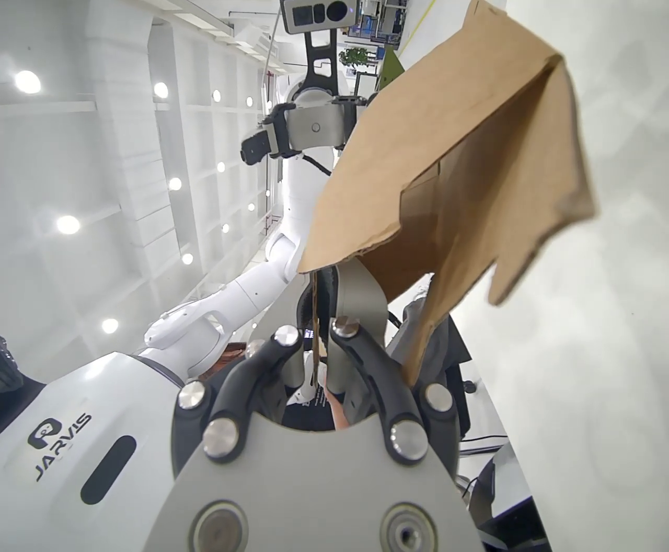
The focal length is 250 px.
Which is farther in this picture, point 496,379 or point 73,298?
point 73,298

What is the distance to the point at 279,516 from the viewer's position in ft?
0.146

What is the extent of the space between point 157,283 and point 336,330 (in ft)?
16.092

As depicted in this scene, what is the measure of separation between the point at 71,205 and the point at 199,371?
398.6cm

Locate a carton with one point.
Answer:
(443, 158)

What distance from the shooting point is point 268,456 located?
5.3 centimetres

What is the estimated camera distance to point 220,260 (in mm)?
5245

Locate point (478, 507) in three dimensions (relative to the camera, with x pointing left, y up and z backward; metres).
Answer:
(-0.397, -0.673, -0.603)

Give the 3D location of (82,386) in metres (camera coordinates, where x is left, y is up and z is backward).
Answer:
(0.318, -0.161, -0.285)

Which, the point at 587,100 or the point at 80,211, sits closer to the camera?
the point at 587,100

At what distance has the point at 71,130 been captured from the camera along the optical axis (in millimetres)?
2722

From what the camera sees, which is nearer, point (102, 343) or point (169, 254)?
point (102, 343)

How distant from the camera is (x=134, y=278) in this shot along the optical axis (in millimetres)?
3764

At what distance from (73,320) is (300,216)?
4378 millimetres

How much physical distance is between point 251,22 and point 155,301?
15.277ft

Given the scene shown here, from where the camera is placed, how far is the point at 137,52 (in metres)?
3.090

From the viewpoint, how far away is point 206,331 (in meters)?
0.477

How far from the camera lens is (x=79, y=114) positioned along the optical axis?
2758 mm
